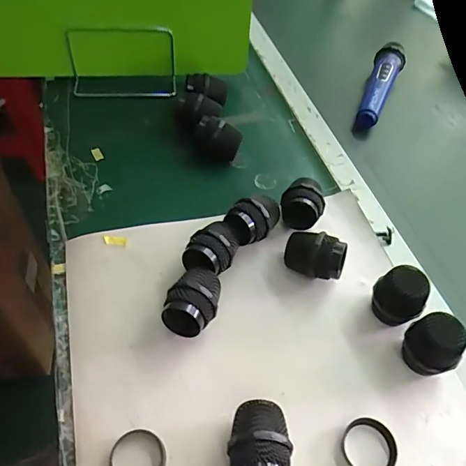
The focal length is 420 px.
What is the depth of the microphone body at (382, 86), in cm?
66.1
